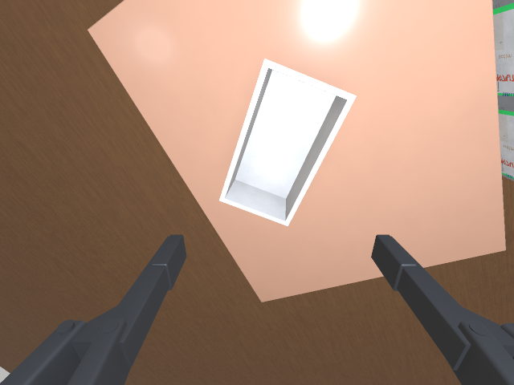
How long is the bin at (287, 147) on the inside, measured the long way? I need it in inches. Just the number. 8.3
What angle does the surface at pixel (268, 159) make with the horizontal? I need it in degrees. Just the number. 0
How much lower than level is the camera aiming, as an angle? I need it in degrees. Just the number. 62
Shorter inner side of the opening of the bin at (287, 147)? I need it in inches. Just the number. 4.4
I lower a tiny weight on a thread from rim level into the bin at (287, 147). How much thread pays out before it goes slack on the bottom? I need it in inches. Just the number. 3.3
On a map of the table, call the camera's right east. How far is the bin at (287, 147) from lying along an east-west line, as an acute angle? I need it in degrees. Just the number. 70
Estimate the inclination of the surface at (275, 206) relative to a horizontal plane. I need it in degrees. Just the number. 90
